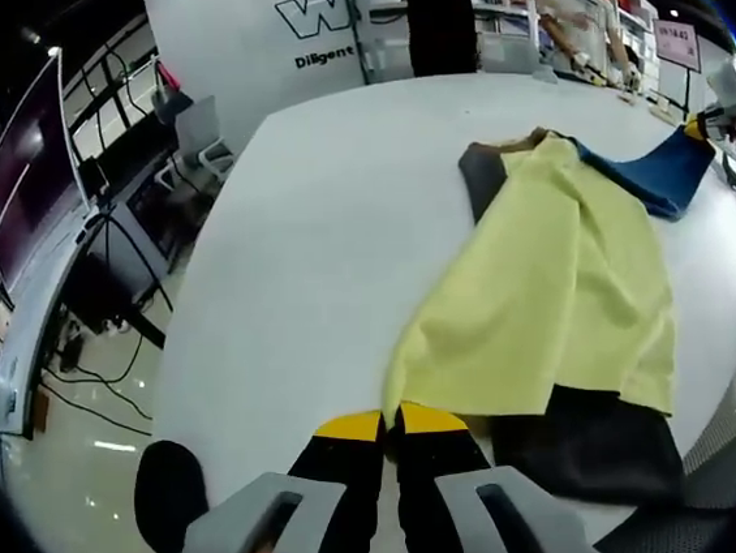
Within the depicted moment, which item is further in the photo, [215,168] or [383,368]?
[215,168]

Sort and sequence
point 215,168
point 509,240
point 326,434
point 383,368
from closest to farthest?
point 326,434, point 383,368, point 509,240, point 215,168

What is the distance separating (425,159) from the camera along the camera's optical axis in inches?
13.14

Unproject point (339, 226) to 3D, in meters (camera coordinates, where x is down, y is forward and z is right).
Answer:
(-0.049, 0.269, -0.028)

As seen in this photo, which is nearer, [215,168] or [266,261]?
[266,261]

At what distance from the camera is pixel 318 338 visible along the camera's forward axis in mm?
188

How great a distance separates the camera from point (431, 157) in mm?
335

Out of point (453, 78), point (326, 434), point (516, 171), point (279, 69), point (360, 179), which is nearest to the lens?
point (326, 434)

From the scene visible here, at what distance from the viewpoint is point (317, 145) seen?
1.499 feet

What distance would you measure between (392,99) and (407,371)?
2.285 feet

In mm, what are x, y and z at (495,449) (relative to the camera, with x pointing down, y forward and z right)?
(88, 111, 65)

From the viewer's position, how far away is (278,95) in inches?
80.50

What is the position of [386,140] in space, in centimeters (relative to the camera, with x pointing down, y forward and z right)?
(-21.9, 40.7, 2.8)

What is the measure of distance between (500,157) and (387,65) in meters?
1.857

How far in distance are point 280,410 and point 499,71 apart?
2.533 meters

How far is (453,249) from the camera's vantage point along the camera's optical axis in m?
0.216

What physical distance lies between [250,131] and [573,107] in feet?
8.303

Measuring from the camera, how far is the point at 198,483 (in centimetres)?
11.7

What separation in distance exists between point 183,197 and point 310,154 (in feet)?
5.107

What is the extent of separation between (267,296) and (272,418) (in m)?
0.106

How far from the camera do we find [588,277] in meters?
0.152

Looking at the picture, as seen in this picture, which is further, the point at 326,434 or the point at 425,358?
the point at 425,358

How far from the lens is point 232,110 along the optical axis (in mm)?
1974
